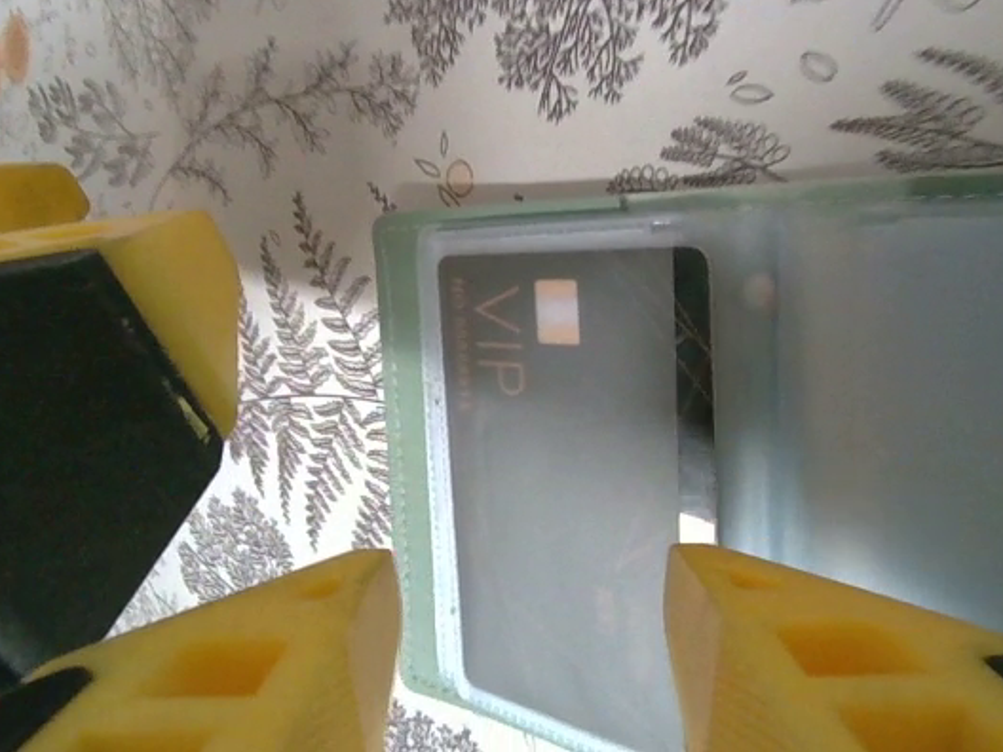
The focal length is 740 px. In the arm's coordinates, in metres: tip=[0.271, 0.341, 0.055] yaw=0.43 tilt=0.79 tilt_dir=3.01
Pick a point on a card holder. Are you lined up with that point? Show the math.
Card holder: pixel (908, 365)
Spot straight below the gripper: (660, 513)
Error right in the picture ≈ 0.035 m
Error up in the picture ≈ 0.025 m
Picture right, in the arm's axes = (cos(yaw), sin(yaw)) = (cos(0.43), sin(0.43)) = (0.909, 0.417)
Picture up, in the arm's axes = (-sin(yaw), cos(yaw)) = (-0.417, 0.909)
Move = error right · picture right + error up · picture up = 0.035 · (0.909, 0.417) + 0.025 · (-0.417, 0.909) = (0.021, 0.037) m
New position = tip + move = (0.271, 0.341) + (0.021, 0.037) = (0.292, 0.378) m
Length of the move = √(0.021² + 0.037²) = 0.043 m
Lined up (within 0.02 m)? 0.043 ≥ 0.02, so no
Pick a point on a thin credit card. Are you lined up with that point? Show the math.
Thin credit card: pixel (576, 350)
Spot straight below the gripper: (660, 513)
Error right in the picture ≈ -0.014 m
Error up in the picture ≈ 0.025 m
Picture right, in the arm's axes = (cos(yaw), sin(yaw)) = (cos(0.43), sin(0.43)) = (0.909, 0.417)
Picture up, in the arm's axes = (-sin(yaw), cos(yaw)) = (-0.417, 0.909)
Move = error right · picture right + error up · picture up = -0.014 · (0.909, 0.417) + 0.025 · (-0.417, 0.909) = (-0.023, 0.017) m
New position = tip + move = (0.271, 0.341) + (-0.023, 0.017) = (0.248, 0.358) m
Length of the move = √((-0.023)² + 0.017²) = 0.029 m
Lined up (within 0.02 m)? 0.029 ≥ 0.02, so no
